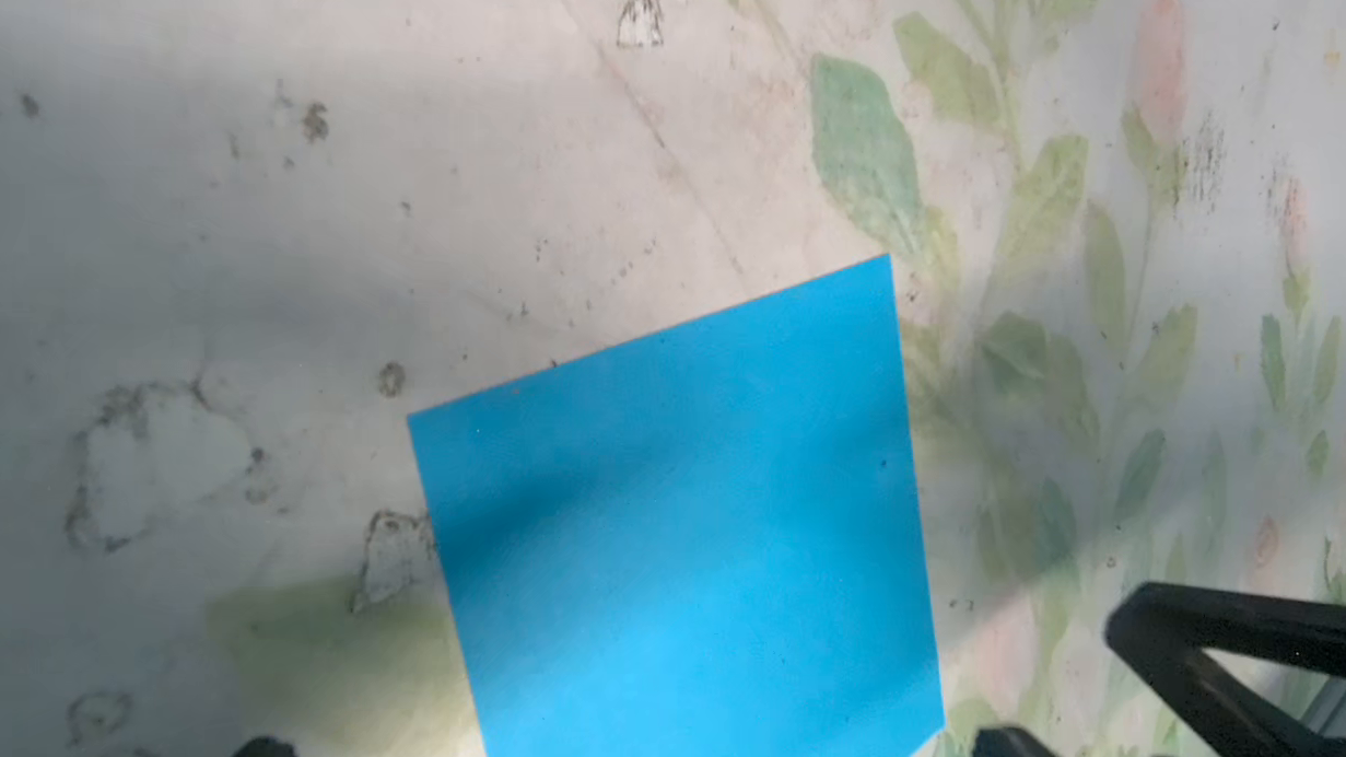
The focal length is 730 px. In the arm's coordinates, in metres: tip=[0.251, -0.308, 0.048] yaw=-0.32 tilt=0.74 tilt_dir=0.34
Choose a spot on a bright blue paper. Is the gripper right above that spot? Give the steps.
Bright blue paper: at (670, 496)
Spot straight below the gripper: (512, 640)
Error right in the picture ≈ 0.033 m
Error up in the picture ≈ 0.018 m
Picture right, in the arm's axes = (cos(yaw), sin(yaw)) = (cos(-0.32), sin(-0.32)) = (0.949, -0.315)
Picture up, in the arm's axes = (-sin(yaw), cos(yaw)) = (0.315, 0.949)
Move = error right × picture right + error up × picture up = 0.033 × (0.949, -0.315) + 0.018 × (0.315, 0.949) = (0.037, 0.007) m
Goal = tip + move = (0.251, -0.308) + (0.037, 0.007) = (0.288, -0.301) m
Distance to move = √(0.037² + 0.007²) = 0.038 m
Lined up (within 0.02 m)? 0.038 ≥ 0.02, so no
